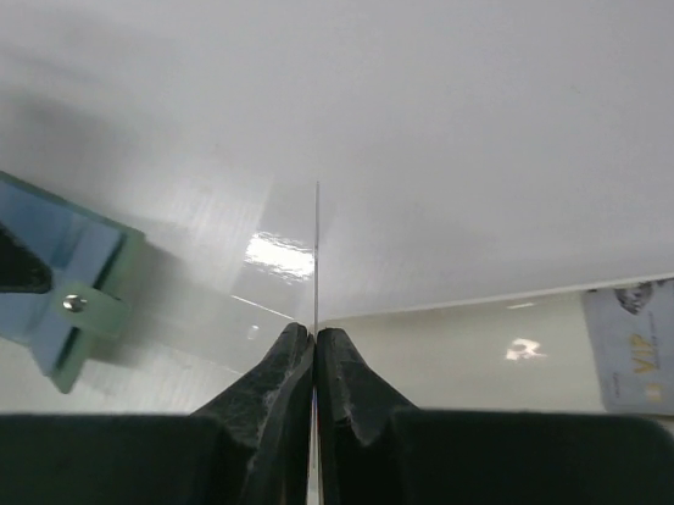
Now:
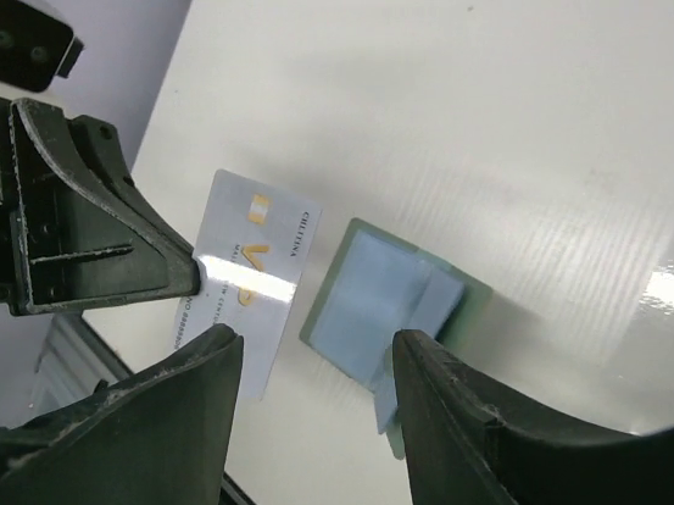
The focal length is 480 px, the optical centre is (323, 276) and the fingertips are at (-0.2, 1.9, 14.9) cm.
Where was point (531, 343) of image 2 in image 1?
[175, 280]
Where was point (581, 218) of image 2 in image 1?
[210, 182]
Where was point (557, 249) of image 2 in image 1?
[193, 204]
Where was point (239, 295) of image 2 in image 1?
out of view
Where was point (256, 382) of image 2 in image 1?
out of view
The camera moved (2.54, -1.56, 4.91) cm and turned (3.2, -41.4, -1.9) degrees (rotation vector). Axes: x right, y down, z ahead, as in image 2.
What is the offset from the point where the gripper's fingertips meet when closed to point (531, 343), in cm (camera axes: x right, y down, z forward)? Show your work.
In image 1: (175, 280)
Lens distortion: small
With the camera's turn undone = (175, 280) rotated by (-3.2, 41.4, 1.9) degrees = (539, 310)
Parallax in y = 310 - 343 = -33 px
Pixels from centre = 310 - 276 = 34 px
Depth = (focal length * move down - pixels from centre * move ahead) / parallax = (480 * (-1.56) - 34 * 4.91) / (-33) = (-748.8 - 166.94) / (-33) = -915.74 / (-33) = 27.7 cm
Right of the camera = (x - centre x) * depth / focal length = (531 - 323) * 27.7 / 480 = 12.0 cm
Down from the camera = (y - centre y) * depth / focal length = (343 - 276) * 27.7 / 480 = 3.9 cm
From the fingertips = (right, down, depth) - fingertips = (12.0, 3.9, 27.7) - (-0.2, 1.9, 14.9) = (12.2, 2.0, 12.8) cm
Would closing now pinch that exact spot? no
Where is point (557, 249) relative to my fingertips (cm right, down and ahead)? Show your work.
In image 1: (193, 204)
Lens distortion: small
With the camera's turn undone = (193, 204) rotated by (-3.2, 41.4, 1.9) degrees = (562, 230)
Parallax in y = 230 - 249 = -19 px
Pixels from centre = 230 - 276 = -46 px
Depth = (focal length * move down - pixels from centre * move ahead) / parallax = (480 * (-1.56) - (-46) * 4.91) / (-19) = (-748.8 - (-225.86)) / (-19) = -522.94 / (-19) = 27.5 cm
Right of the camera = (x - centre x) * depth / focal length = (557 - 323) * 27.5 / 480 = 13.4 cm
Down from the camera = (y - centre y) * depth / focal length = (249 - 276) * 27.5 / 480 = -1.5 cm
From the fingertips = (right, down, depth) - fingertips = (13.4, -1.5, 27.5) - (-0.2, 1.9, 14.9) = (13.6, -3.4, 12.6) cm
Would closing now pinch that exact spot? no
